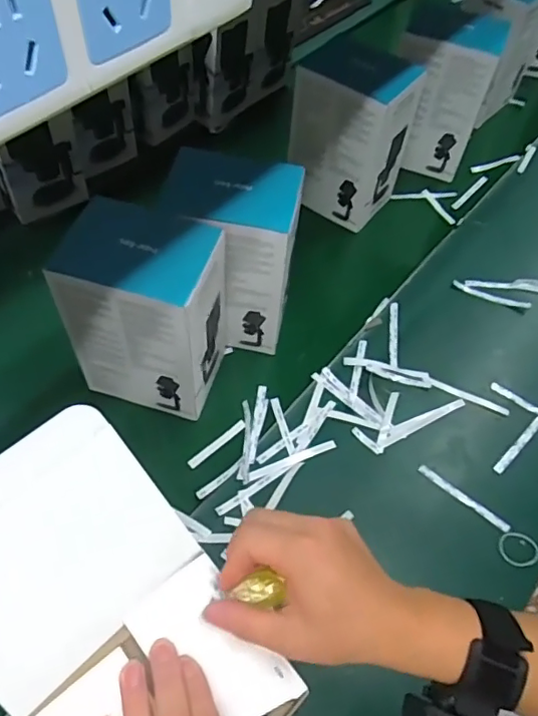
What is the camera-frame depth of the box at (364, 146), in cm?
88.2
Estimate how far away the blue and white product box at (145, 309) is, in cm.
65.7
